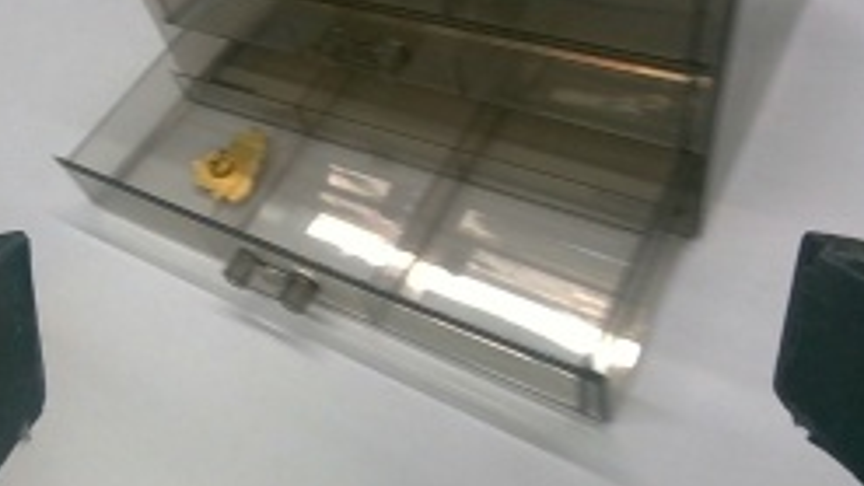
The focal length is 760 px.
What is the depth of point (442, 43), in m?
0.243
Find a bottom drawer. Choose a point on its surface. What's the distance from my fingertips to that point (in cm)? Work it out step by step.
Where the fingertips would meet: at (394, 253), depth ≈ 11.2 cm
Bottom drawer: at (452, 225), depth ≈ 27.1 cm
Ahead = object depth − fingertip depth = 27.1 − 11.2 = 15.9 cm
Right of the fingertips ≈ 3.3 cm
Down from the fingertips ≈ -0.1 cm
Total distance = √(ahead² + right² + down²) = √(15.9² + 3.3² + (-0.1)²) = 16.2 cm
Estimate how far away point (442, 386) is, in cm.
23.6
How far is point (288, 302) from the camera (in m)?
0.251
